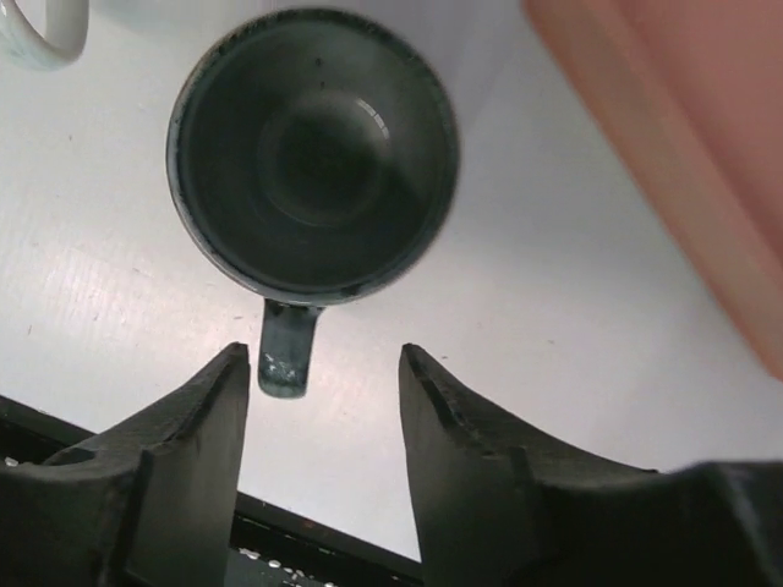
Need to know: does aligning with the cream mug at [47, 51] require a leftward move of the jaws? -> yes
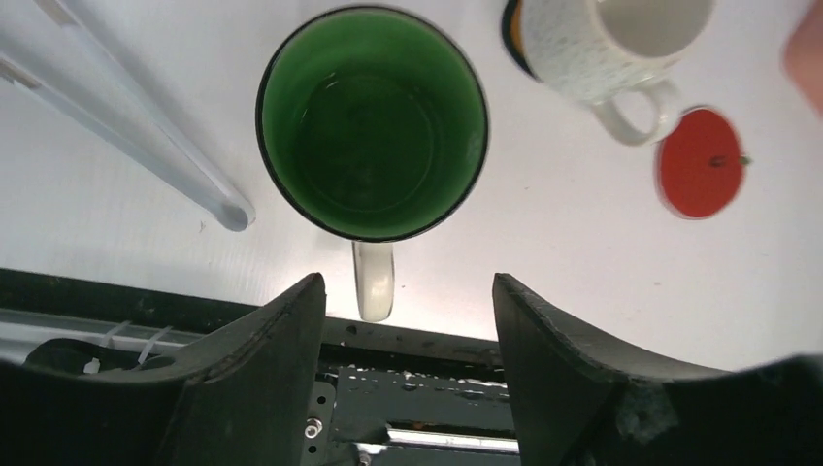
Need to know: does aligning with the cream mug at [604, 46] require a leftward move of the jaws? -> no
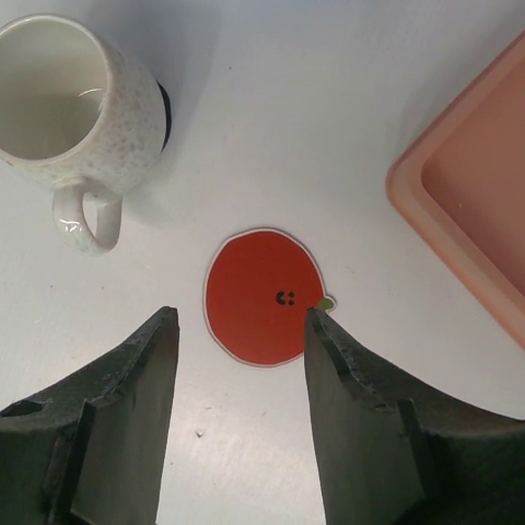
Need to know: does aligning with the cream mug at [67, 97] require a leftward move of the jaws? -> yes
